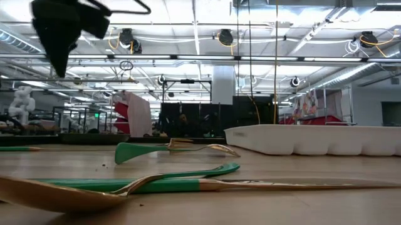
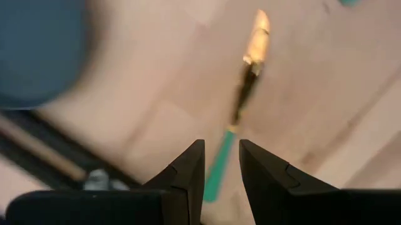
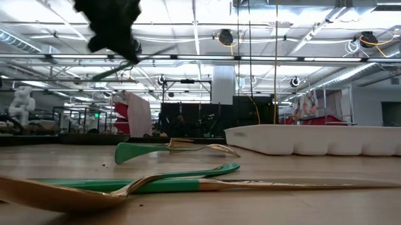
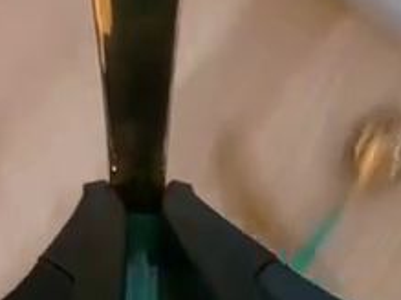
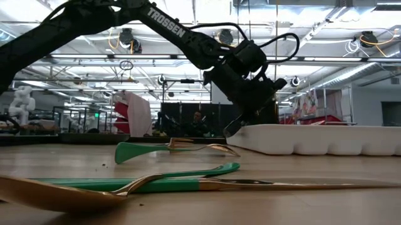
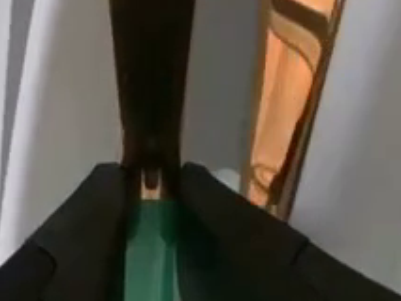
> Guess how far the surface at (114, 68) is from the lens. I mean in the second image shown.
0.239 metres
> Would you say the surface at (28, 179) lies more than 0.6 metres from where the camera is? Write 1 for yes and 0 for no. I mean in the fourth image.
0
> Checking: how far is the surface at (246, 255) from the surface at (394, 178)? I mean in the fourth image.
0.276 metres
